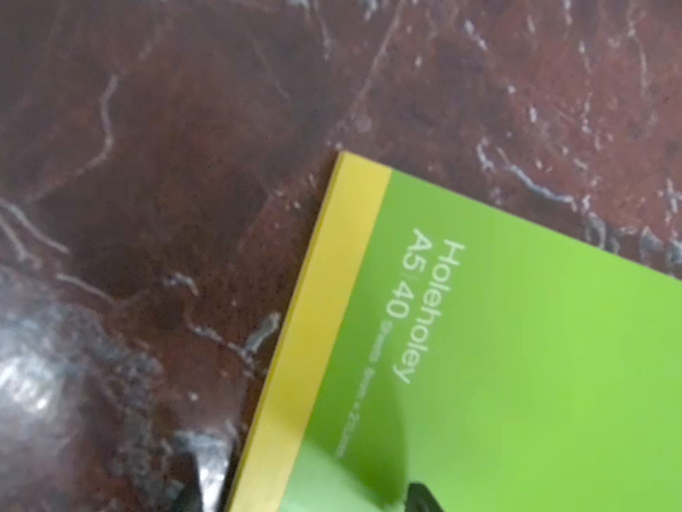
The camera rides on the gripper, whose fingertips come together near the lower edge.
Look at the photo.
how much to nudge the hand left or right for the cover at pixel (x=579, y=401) Best guess: 2.7 in right.
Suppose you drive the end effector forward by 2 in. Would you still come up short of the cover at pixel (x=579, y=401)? No
